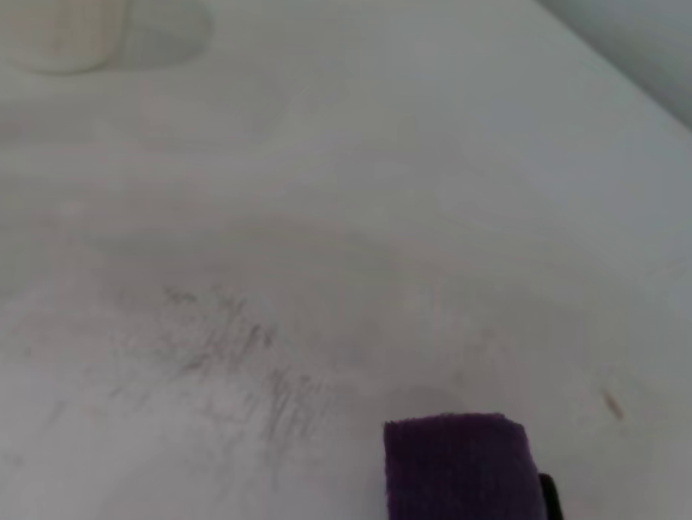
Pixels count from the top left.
foreground pick, the surface at (494, 175) vs the surface at (218, 474): surface at (218, 474)
closer: the surface at (16, 422) or the surface at (549, 95): surface at (16, 422)
the surface at (284, 322) depth (from camera) (centimetres): 25.4
less depth (the surface at (351, 249) vs the surface at (136, 387)): surface at (136, 387)
spatial distance the surface at (549, 95) to the surface at (136, 387) (centimetres): 25.2
dist the surface at (218, 474) to the surface at (351, 249) (centimetres): 10.1
